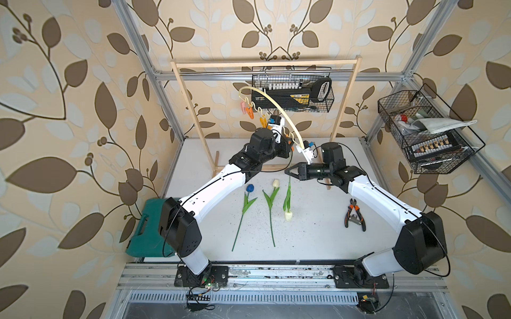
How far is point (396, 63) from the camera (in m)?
0.90
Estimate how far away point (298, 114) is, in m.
1.12
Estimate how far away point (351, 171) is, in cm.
61.3
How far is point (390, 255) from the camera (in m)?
0.52
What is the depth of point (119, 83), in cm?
74.1
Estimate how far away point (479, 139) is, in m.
0.60
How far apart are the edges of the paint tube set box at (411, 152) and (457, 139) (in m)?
0.13
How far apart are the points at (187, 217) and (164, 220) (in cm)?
7.1
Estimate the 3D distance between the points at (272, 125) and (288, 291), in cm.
60.9
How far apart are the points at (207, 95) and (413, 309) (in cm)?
125.2
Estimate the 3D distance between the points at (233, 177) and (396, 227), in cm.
41.9
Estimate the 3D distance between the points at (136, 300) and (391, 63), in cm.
142.8
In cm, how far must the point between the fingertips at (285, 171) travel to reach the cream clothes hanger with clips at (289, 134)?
15.8
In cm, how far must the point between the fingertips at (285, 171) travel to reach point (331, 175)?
19.9
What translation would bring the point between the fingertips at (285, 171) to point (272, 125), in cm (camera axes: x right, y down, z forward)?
-5.4, -16.4, -11.3
